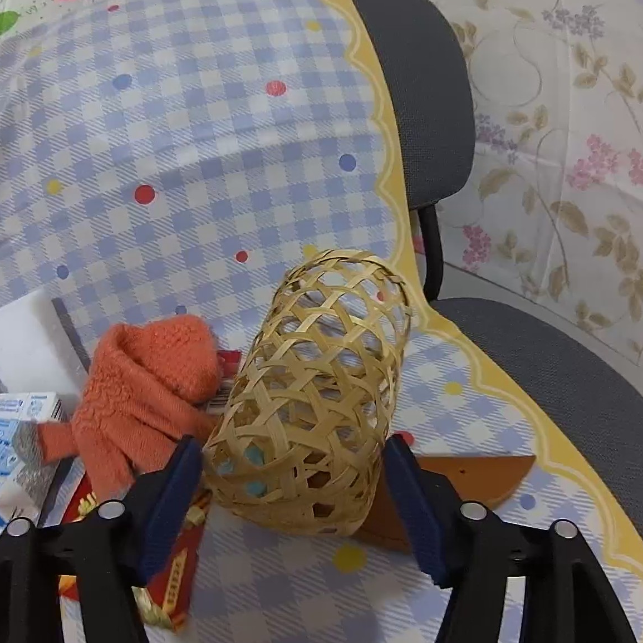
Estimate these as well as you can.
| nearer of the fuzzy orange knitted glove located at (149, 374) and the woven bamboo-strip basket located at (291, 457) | woven bamboo-strip basket |
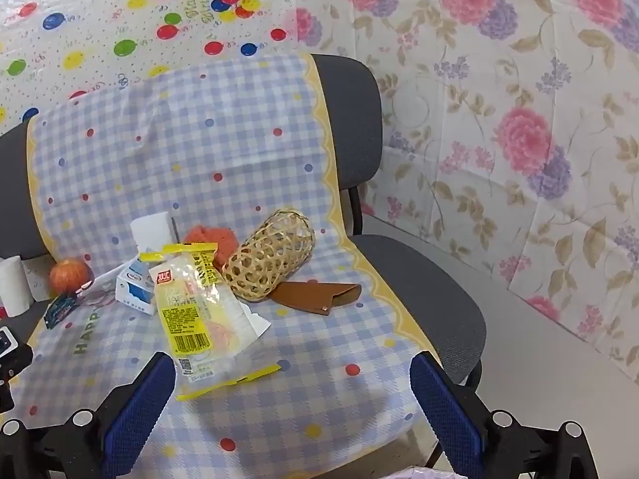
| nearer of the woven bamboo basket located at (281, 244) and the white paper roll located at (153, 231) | woven bamboo basket |
